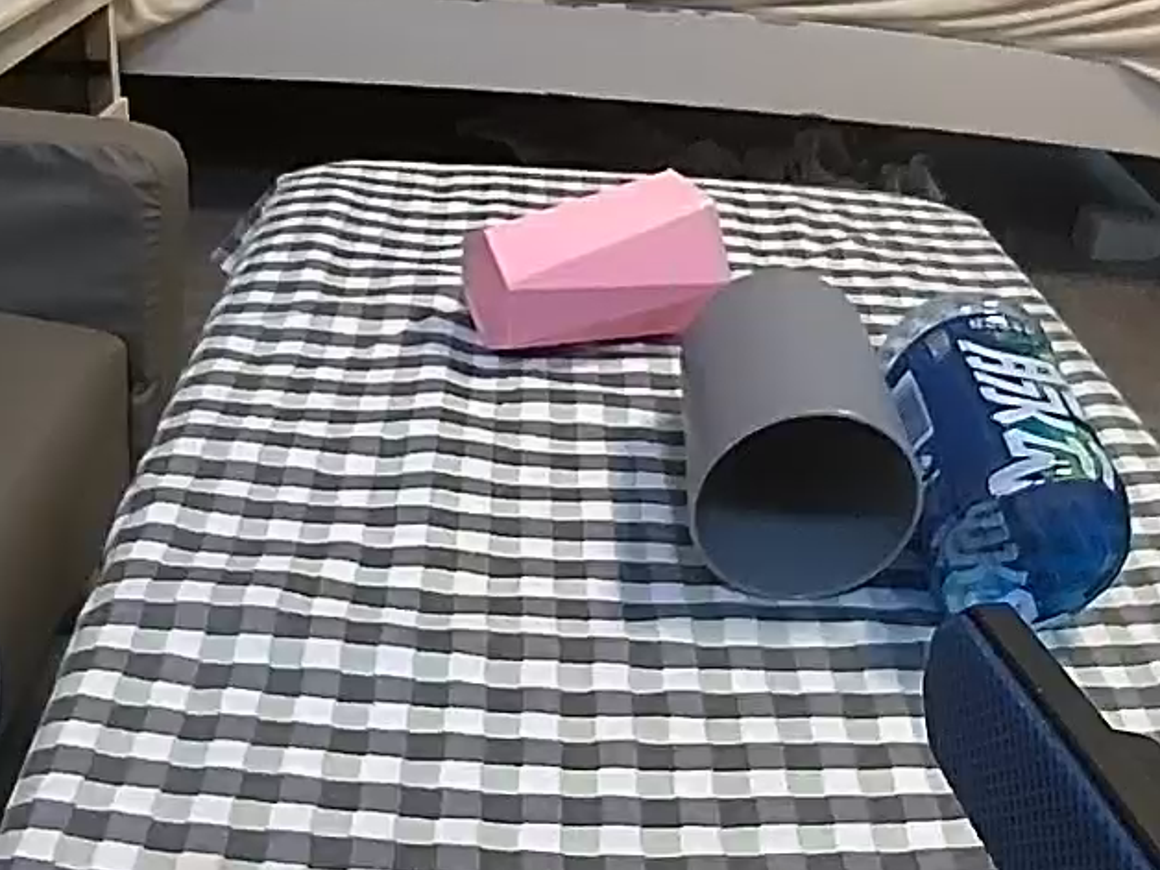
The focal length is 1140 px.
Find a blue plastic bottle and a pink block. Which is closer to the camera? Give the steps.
Blue plastic bottle: at (1027, 525), depth ≈ 29.3 cm
Pink block: at (627, 259), depth ≈ 44.4 cm
Comparison: 29.3 < 44.4
Closer to the camera: blue plastic bottle
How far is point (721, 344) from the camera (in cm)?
36.3
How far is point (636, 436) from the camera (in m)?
0.41
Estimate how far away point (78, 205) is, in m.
0.85
